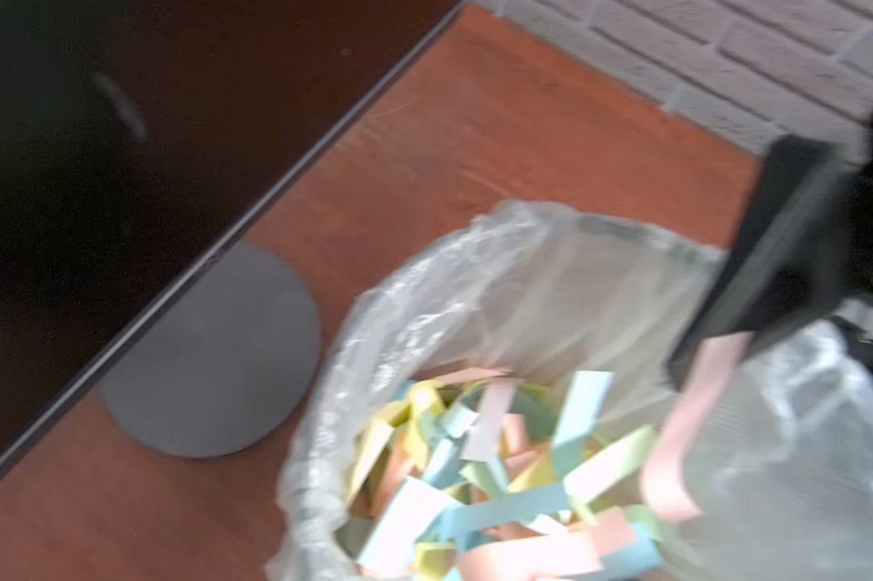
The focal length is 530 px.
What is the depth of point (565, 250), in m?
0.248
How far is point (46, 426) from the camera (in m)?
0.267
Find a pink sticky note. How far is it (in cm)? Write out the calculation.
Position in the image: (500, 564)
Endpoints: (460, 574), (594, 547)
Apparent size = √((594 - 460)² + (574 - 547)²) = 137 px
True size ≈ 6.8 cm
Distance = focal length × true size / apparent size = 530 × 6.8 / 137 = 26.3 cm
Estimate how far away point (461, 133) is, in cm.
59.8
